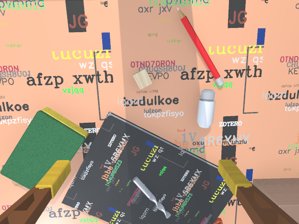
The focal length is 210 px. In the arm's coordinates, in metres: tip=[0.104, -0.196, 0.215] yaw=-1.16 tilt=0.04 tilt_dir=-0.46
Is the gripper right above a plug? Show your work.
Plug: pixel (206, 109)
Where the gripper would land: (141, 109)
Error right in the image ≈ 0.084 m
Error up in the image ≈ 0.005 m
Image right, in the arm's axes = (cos(yaw), sin(yaw)) = (cos(-1.16), sin(-1.16)) = (0.399, -0.917)
Image up, in the arm's axes = (-sin(yaw), cos(yaw)) = (0.917, 0.399)
Move = error right * image right + error up * image up = 0.084 * (0.399, -0.917) + 0.005 * (0.917, 0.399) = (0.038, -0.075) m
Target = tip + move = (0.104, -0.196) + (0.038, -0.075) = (0.142, -0.271) m
Distance to move = sqrt(0.038^2 + (-0.075)^2) = 0.084 m
Lined up (within 0.02 m)? 0.084 >= 0.02, so no
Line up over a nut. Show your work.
Nut: pixel (219, 220)
Where the gripper would land: (141, 109)
Error right in the image ≈ 0.121 m
Error up in the image ≈ -0.178 m
Image right, in the arm's axes = (cos(yaw), sin(yaw)) = (cos(-1.16), sin(-1.16)) = (0.399, -0.917)
Image up, in the arm's axes = (-sin(yaw), cos(yaw)) = (0.917, 0.399)
Move = error right * image right + error up * image up = 0.121 * (0.399, -0.917) + (-0.178) * (0.917, 0.399) = (-0.115, -0.182) m
Target = tip + move = (0.104, -0.196) + (-0.115, -0.182) = (-0.011, -0.378) m
Distance to move = sqrt((-0.115)^2 + (-0.182)^2) = 0.215 m
Lined up before the move (within 0.02 m)? 0.215 >= 0.02, so no
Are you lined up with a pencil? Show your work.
Pencil: pixel (200, 48)
Where the gripper would land: (141, 109)
Error right in the image ≈ 0.076 m
Error up in the image ≈ 0.081 m
Image right, in the arm's axes = (cos(yaw), sin(yaw)) = (cos(-1.16), sin(-1.16)) = (0.399, -0.917)
Image up, in the arm's axes = (-sin(yaw), cos(yaw)) = (0.917, 0.399)
Move = error right * image right + error up * image up = 0.076 * (0.399, -0.917) + 0.081 * (0.917, 0.399) = (0.105, -0.037) m
Target = tip + move = (0.104, -0.196) + (0.105, -0.037) = (0.209, -0.233) m
Distance to move = sqrt(0.105^2 + (-0.037)^2) = 0.111 m
Lined up (within 0.02 m)? 0.111 >= 0.02, so no
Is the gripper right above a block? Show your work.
Block: pixel (142, 79)
Where the gripper would land: (141, 109)
Error right in the image ≈ 0.002 m
Error up in the image ≈ 0.043 m
Image right, in the arm's axes = (cos(yaw), sin(yaw)) = (cos(-1.16), sin(-1.16)) = (0.399, -0.917)
Image up, in the arm's axes = (-sin(yaw), cos(yaw)) = (0.917, 0.399)
Move = error right * image right + error up * image up = 0.002 * (0.399, -0.917) + 0.043 * (0.917, 0.399) = (0.040, 0.015) m
Target = tip + move = (0.104, -0.196) + (0.040, 0.015) = (0.144, -0.181) m
Distance to move = sqrt(0.040^2 + 0.015^2) = 0.043 m
Lined up (within 0.02 m)? 0.043 >= 0.02, so no
